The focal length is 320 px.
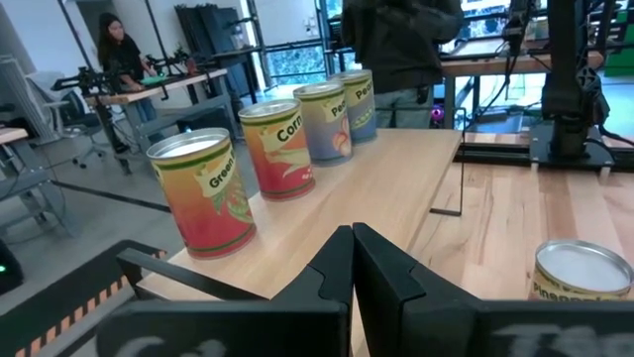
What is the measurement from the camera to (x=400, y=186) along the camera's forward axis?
1.131ft

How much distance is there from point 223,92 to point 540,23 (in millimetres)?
2916

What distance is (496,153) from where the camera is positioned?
0.678 meters

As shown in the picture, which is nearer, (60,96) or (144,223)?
(144,223)

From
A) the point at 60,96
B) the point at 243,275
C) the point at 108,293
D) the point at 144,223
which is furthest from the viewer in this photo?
the point at 60,96

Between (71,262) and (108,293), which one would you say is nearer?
(108,293)

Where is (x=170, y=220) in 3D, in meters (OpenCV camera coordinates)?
(-1.122, 0.294, 2.401)

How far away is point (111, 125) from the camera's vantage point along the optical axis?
3251 mm

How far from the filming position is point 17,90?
351.4cm

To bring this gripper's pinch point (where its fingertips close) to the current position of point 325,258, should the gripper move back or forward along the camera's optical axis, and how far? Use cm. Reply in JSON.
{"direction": "back", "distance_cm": 3.1}

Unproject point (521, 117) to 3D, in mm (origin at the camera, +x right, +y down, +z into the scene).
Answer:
(1752, -556, 2769)

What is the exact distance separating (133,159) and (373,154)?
11.636 feet

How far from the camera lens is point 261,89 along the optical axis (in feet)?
16.366

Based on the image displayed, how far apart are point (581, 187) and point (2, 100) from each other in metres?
4.953

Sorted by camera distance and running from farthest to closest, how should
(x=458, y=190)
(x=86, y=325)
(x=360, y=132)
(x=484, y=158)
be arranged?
(x=86, y=325) → (x=484, y=158) → (x=458, y=190) → (x=360, y=132)

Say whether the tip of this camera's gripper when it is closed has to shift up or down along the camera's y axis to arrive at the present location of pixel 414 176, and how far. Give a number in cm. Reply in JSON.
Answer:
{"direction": "up", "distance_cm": 2.5}

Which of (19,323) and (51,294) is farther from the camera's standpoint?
(51,294)

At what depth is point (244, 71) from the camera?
4.368m

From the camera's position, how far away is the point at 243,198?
0.288 meters

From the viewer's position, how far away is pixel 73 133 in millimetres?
3814

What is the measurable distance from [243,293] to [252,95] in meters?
4.408

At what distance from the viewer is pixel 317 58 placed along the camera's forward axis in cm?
463.6

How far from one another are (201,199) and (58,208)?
307.7 centimetres

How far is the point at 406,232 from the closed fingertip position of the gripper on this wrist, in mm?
177

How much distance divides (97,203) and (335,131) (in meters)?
3.263

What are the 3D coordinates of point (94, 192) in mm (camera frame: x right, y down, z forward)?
(-2238, 113, 3151)

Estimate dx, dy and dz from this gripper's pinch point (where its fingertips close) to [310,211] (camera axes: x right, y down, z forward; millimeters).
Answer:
(-20, 12, 217)
